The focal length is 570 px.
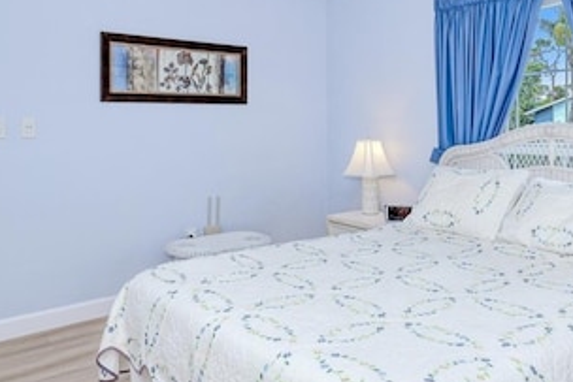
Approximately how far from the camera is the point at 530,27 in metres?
3.13

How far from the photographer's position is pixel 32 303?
3620 millimetres

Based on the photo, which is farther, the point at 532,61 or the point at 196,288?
the point at 532,61

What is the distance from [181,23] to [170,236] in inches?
58.2

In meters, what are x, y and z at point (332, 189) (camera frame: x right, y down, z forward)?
(0.40, -0.03, 4.76)

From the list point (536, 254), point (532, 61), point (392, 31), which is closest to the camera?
point (536, 254)

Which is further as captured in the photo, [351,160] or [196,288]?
[351,160]

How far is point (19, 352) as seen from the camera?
132 inches

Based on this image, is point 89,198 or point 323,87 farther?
point 323,87

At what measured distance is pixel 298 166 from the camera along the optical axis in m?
4.62

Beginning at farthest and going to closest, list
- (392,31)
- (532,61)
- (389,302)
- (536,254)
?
(392,31), (532,61), (536,254), (389,302)

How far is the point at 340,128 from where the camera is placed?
15.1 ft

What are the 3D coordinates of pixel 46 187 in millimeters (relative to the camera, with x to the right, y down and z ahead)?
(-1421, -41, 3573)

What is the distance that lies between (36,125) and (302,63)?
6.65ft

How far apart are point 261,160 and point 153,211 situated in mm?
906

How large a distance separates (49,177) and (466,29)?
2729 mm

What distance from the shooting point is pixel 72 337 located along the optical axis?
11.6ft

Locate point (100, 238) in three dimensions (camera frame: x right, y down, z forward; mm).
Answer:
(-1162, 280, 3795)

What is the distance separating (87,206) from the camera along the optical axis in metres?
3.73

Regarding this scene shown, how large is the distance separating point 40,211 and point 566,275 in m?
2.92

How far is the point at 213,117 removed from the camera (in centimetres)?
417

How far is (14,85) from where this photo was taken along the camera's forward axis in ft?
11.1

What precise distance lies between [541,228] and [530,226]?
0.06 m
